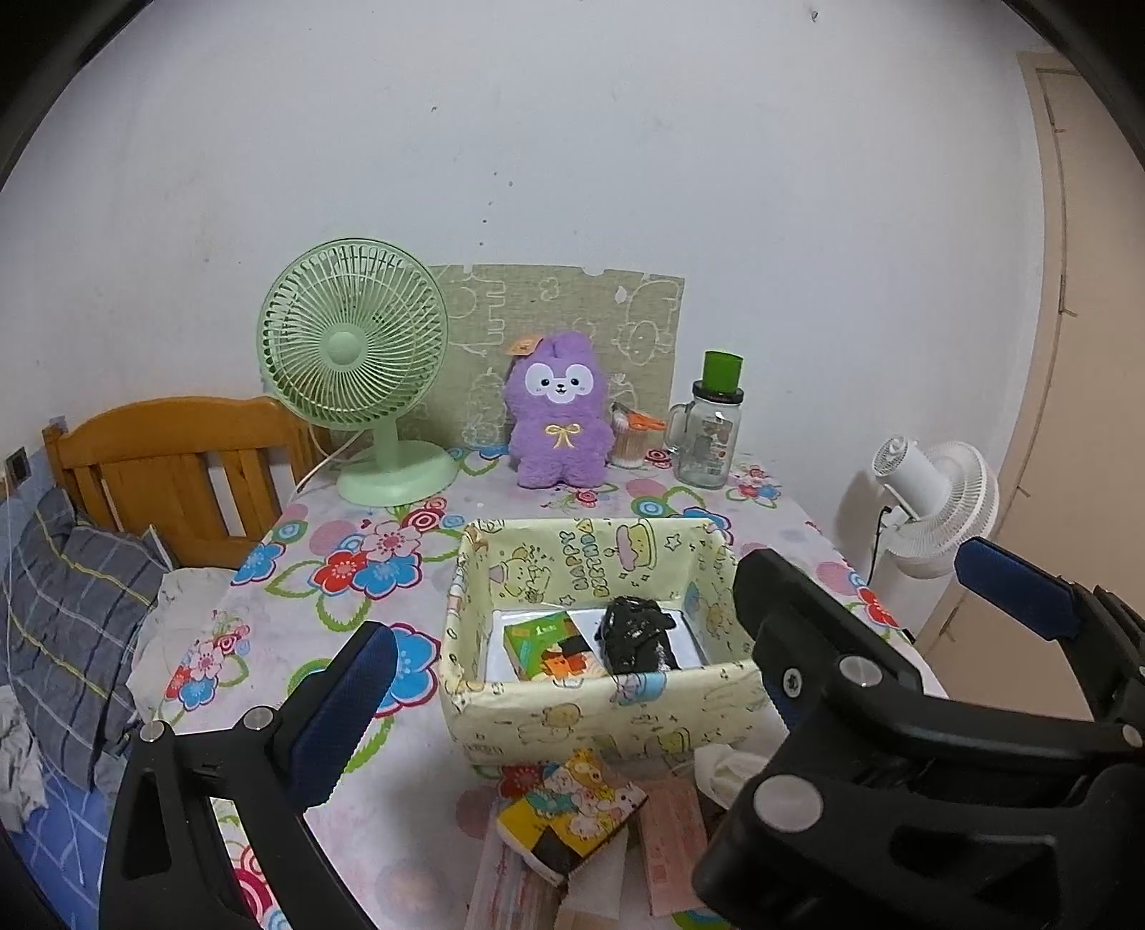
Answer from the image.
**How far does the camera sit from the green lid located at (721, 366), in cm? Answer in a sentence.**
From the viewpoint of this photo, the green lid located at (721, 366) is 53.0 centimeters away.

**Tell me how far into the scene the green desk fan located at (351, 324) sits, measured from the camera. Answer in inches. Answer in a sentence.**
The camera is separated from the green desk fan located at (351, 324) by 14.4 inches.

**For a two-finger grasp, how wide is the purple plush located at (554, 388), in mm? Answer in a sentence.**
The true width of the purple plush located at (554, 388) is 120 millimeters.

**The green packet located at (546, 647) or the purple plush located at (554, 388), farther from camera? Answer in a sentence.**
Between the green packet located at (546, 647) and the purple plush located at (554, 388), the one lying at greater depth is the purple plush.

